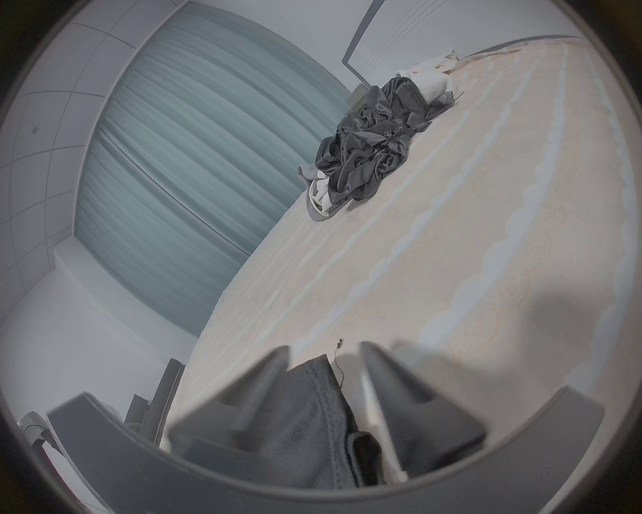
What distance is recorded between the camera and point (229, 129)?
111.6cm

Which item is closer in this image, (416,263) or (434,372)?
(434,372)

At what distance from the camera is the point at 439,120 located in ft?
0.750

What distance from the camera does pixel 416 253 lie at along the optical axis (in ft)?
0.424

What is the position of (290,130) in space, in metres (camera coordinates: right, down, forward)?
(-0.240, -1.031, 1.203)

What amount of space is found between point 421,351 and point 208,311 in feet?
7.736

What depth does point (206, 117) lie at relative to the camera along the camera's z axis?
40.37 inches

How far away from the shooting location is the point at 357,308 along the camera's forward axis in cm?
14.4

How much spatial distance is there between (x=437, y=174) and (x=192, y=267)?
6.835ft

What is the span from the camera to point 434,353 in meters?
0.076

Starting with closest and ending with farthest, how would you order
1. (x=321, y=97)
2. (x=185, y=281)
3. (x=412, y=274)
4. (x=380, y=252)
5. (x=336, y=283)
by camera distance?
(x=412, y=274) < (x=380, y=252) < (x=336, y=283) < (x=321, y=97) < (x=185, y=281)

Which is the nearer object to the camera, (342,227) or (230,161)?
(342,227)

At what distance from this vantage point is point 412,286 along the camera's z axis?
0.114 m

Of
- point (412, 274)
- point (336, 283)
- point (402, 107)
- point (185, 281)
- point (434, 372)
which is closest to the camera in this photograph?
point (434, 372)

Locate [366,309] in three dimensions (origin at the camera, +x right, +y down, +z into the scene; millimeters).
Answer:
(38, 42, 135)

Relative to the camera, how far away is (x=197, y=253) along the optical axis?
1.540 m

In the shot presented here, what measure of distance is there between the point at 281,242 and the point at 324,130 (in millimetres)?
1195

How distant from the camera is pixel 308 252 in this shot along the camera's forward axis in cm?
32.4

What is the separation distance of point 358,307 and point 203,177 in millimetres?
1690

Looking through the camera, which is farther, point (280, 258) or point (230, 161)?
point (230, 161)

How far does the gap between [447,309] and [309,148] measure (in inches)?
60.26

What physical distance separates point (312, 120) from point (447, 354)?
1.624m

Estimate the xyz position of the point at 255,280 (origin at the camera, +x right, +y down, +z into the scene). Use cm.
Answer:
(-21.8, 7.7, 55.9)
